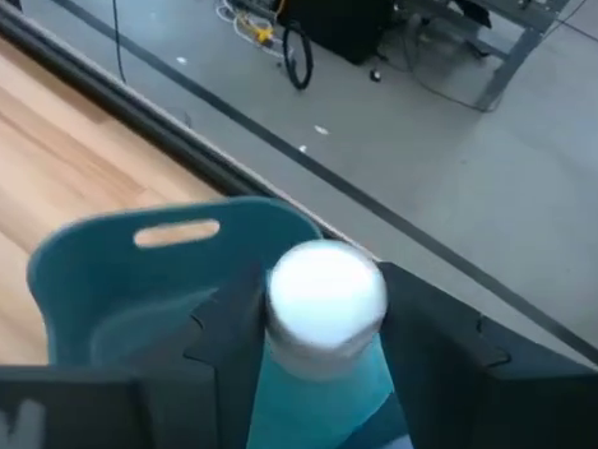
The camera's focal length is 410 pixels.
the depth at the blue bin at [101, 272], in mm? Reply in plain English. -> The estimated depth of the blue bin at [101, 272] from the camera is 221 millimeters.
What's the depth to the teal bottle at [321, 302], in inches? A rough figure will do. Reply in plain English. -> The depth of the teal bottle at [321, 302] is 4 inches.
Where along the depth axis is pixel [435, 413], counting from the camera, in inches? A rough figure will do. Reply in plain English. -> Relative to the camera, pixel [435, 413] sits at a depth of 3 inches.
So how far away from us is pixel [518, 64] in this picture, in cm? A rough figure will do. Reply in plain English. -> Along the camera's viewing axis, pixel [518, 64] is 225 centimeters out.
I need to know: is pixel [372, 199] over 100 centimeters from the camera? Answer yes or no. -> yes
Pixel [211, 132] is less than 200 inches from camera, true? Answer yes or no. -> yes
